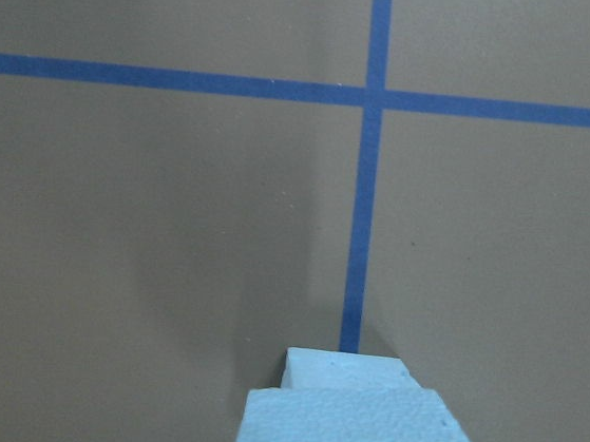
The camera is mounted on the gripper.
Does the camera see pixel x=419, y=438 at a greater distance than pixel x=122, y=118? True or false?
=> False.
